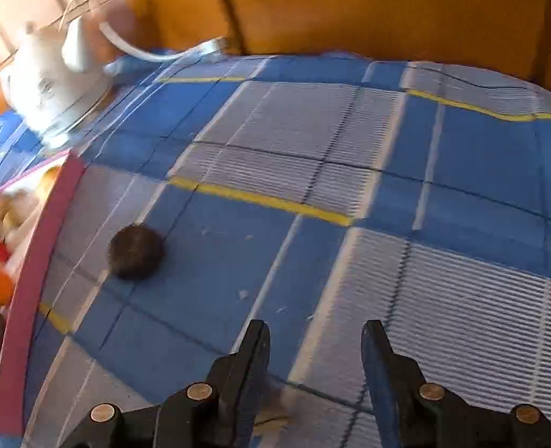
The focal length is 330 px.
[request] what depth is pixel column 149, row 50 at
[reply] Approx. 49.0 centimeters
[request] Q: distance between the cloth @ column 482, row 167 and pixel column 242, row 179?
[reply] Approx. 18.9 centimeters
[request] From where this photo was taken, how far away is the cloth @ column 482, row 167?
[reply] Approx. 21.0 centimeters
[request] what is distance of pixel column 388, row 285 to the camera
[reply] Approx. 18.2 centimeters
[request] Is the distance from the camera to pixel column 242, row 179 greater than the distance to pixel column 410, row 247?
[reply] Yes
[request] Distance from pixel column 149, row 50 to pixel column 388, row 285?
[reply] Approx. 54.5 centimeters
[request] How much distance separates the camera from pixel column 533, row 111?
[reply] Approx. 22.2 centimeters
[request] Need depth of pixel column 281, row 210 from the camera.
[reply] Approx. 23.4 centimeters
